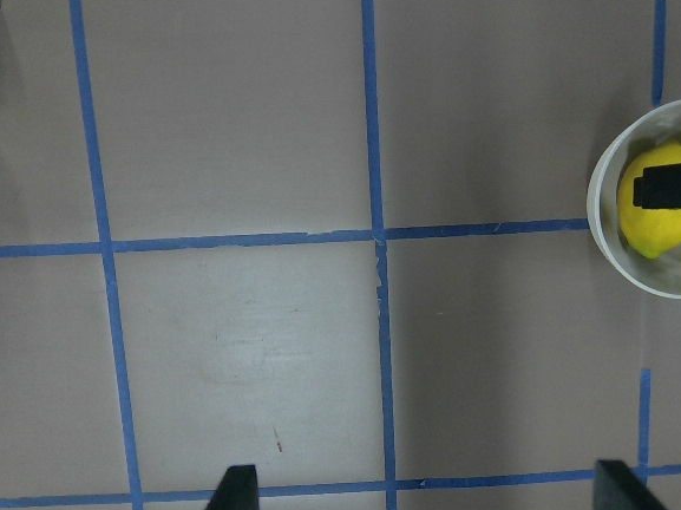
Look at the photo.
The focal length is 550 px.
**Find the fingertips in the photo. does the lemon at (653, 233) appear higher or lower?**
Higher

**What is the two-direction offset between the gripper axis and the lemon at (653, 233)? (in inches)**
Right 7.9in and up 2.4in

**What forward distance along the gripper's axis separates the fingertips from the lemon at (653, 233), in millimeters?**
Approximately 278mm

